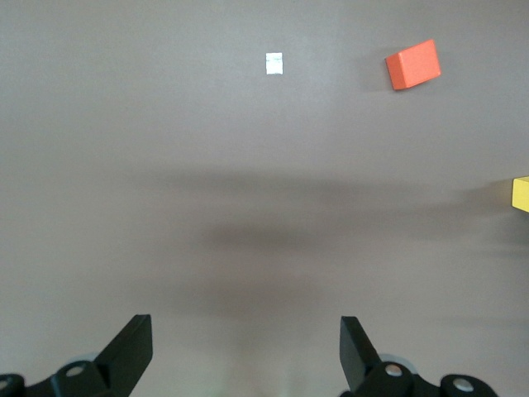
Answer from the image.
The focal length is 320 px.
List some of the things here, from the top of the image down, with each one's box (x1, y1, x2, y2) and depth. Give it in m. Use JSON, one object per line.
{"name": "orange block", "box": [386, 39, 441, 90], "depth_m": 0.439}
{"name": "white square sticker", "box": [266, 53, 283, 74], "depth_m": 0.472}

